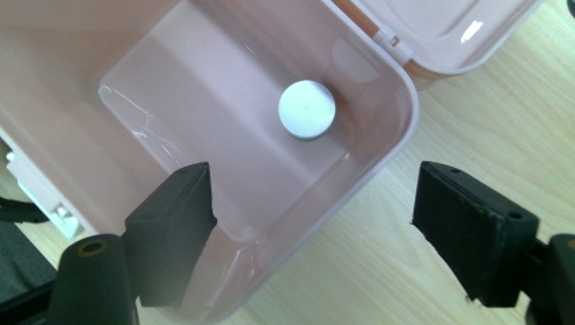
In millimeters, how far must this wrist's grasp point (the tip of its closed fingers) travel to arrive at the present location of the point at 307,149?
149

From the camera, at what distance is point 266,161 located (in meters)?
0.261

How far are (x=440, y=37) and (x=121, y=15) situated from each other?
0.234 meters

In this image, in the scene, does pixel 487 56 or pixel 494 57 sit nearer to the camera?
pixel 487 56

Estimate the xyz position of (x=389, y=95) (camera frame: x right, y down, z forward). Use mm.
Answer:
(54, -35, 153)

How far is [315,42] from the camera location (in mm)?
203

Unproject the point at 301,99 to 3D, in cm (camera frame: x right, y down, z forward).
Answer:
(1.1, -4.5, 20.6)

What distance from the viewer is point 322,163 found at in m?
0.259

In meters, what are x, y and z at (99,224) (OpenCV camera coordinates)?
(-0.091, 0.030, 0.143)

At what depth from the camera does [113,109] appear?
0.867ft

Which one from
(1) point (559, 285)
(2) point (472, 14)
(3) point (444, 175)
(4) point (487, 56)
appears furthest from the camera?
(2) point (472, 14)

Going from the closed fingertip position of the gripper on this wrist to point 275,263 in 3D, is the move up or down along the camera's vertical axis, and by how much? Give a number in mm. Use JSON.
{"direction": "down", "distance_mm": 37}

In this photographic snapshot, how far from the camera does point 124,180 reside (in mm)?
194

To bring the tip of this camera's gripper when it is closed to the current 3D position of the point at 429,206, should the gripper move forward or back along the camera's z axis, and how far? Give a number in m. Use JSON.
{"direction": "back", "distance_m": 0.020}

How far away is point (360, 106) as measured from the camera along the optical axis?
0.730 ft

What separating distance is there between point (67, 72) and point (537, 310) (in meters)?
0.300

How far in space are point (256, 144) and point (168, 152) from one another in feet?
0.261

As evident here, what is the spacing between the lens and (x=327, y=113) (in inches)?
8.07

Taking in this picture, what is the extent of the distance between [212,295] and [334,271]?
0.425 feet

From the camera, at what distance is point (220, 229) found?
0.261 metres

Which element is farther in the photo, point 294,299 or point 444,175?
point 294,299

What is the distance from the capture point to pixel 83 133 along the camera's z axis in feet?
0.654

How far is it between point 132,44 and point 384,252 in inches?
11.48

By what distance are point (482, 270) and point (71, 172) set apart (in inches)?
7.21

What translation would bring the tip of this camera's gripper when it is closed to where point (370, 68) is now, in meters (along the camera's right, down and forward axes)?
(0.034, -0.056, 0.036)

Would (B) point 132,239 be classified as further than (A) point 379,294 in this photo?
No

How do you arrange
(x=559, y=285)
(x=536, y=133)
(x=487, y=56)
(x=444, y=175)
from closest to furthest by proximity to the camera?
(x=559, y=285)
(x=444, y=175)
(x=487, y=56)
(x=536, y=133)
